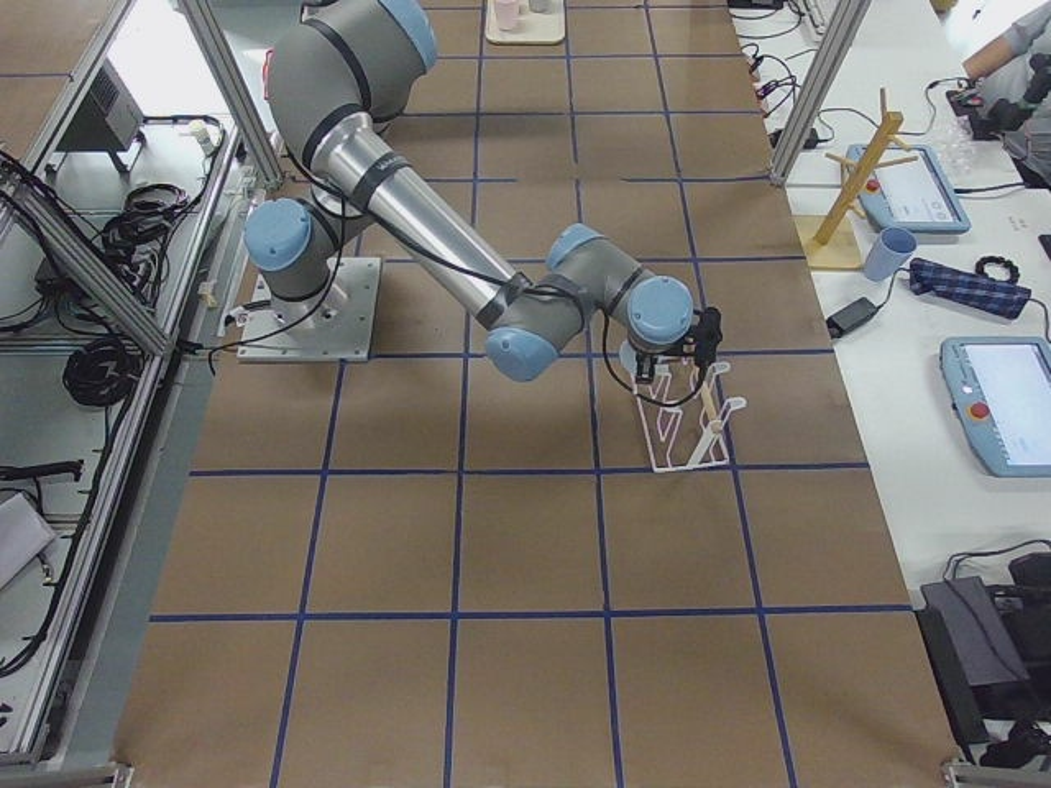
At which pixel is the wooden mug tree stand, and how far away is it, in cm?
(830, 238), 139.3 cm
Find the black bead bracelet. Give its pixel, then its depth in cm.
(981, 263), 138.1 cm
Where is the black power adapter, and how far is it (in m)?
(858, 312), 1.294 m
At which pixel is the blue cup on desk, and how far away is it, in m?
(894, 247), 1.303 m
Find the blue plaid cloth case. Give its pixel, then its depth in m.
(951, 286), 1.307 m
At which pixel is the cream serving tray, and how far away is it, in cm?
(526, 32), 171.2 cm
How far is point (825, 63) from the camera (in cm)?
115.9
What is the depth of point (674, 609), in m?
0.95
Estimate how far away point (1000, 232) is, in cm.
143.3
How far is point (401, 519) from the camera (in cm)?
102.4
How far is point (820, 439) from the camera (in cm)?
108.8
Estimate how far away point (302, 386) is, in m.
1.15
